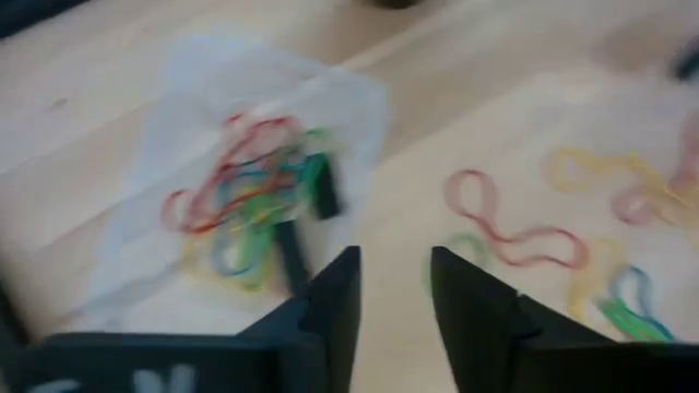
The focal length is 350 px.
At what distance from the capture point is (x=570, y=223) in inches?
12.47

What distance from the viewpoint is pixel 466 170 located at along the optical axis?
31.1 centimetres

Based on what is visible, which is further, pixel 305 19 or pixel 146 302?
pixel 305 19

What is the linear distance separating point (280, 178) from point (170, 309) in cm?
13.6

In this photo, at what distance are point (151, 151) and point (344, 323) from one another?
0.911 feet

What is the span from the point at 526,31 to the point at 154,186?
35.6cm

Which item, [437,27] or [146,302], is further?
[437,27]

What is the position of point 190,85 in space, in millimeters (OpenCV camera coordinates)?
(-135, -96, 293)

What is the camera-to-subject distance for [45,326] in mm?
272

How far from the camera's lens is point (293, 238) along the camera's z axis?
27.4 centimetres

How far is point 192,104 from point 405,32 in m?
0.195

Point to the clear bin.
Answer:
(236, 179)

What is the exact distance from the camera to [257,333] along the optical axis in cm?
5.8

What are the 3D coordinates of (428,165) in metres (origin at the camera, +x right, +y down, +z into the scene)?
(0.066, -0.030, 0.308)

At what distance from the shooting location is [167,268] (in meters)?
0.283

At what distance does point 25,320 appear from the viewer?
27.1 centimetres

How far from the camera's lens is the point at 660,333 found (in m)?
0.316
